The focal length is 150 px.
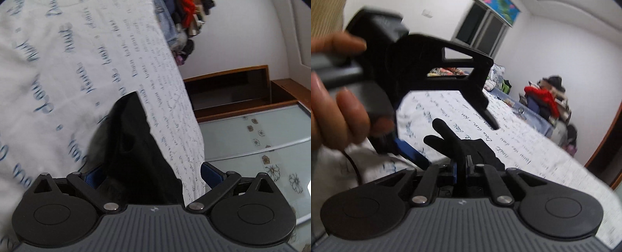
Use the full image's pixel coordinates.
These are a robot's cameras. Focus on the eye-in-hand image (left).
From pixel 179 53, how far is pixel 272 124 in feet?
6.001

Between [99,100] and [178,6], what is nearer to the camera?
[99,100]

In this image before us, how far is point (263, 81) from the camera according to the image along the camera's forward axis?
2339mm

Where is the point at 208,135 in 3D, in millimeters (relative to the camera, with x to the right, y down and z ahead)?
(618, 78, 1619)

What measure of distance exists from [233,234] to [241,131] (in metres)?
1.669

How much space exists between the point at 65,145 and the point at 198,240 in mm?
126

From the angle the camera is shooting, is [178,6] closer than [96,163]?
No

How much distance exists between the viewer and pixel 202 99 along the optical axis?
4.057 meters

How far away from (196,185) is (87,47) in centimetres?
62.0

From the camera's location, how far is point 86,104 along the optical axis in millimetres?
148

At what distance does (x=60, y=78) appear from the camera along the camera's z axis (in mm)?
116

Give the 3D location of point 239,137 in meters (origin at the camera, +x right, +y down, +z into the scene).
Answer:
(0.887, 0.093, 1.357)

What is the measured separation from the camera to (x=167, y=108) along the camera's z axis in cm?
42.6

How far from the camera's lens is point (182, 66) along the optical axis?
103.07 inches

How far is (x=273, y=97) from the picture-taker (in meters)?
2.141

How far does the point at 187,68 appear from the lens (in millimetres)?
2634

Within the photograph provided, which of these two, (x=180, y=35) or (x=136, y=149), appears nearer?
(x=136, y=149)
